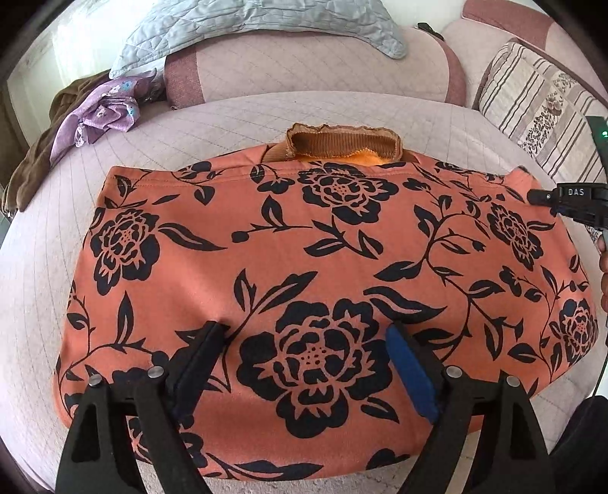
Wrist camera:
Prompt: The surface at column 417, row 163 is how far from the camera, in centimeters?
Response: 20.1 centimeters.

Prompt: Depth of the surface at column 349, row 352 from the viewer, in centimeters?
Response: 10.5 centimeters.

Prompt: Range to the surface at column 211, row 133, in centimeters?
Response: 28.5 centimeters.

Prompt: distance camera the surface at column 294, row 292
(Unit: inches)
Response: 4.8 inches.

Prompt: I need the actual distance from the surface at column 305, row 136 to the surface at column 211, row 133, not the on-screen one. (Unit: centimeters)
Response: 17.0 centimeters.

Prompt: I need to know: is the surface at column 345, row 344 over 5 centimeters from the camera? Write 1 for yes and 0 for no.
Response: 1

